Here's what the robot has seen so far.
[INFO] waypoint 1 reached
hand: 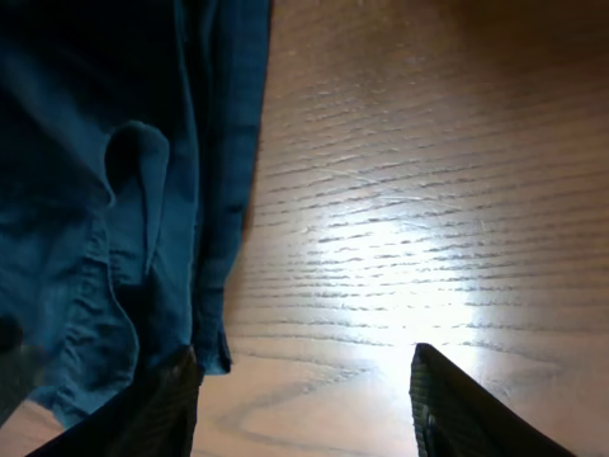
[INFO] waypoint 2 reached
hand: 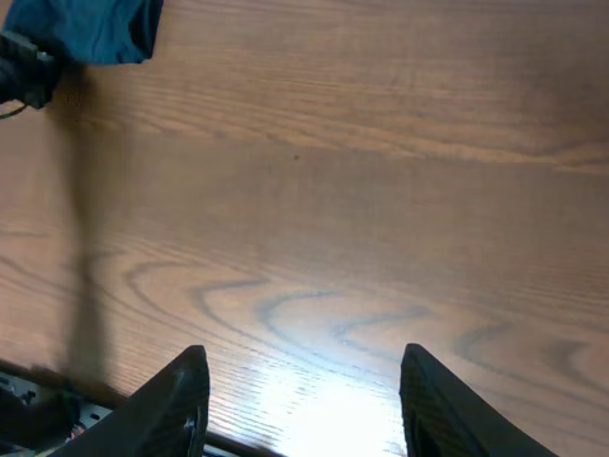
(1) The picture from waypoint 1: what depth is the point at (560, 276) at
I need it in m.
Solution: 0.16 meters
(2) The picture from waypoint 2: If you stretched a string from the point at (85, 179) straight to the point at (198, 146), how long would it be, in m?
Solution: 0.20 meters
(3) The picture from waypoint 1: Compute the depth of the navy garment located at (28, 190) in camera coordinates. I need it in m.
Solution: 0.21 meters
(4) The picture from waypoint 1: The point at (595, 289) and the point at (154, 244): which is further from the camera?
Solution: The point at (154, 244)
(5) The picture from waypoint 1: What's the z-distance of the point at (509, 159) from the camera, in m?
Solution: 0.15 meters
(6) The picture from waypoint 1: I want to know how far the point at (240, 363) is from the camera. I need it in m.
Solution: 0.23 meters
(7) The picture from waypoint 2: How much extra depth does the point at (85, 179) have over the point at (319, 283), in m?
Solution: 0.13 meters
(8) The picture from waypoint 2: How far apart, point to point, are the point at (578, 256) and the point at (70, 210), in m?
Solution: 0.69 meters
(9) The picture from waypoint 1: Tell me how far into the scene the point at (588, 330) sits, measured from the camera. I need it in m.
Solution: 0.16 meters
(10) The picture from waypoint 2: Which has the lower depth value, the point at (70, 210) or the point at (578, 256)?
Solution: The point at (578, 256)
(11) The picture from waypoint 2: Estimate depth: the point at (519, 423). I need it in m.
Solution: 0.43 meters
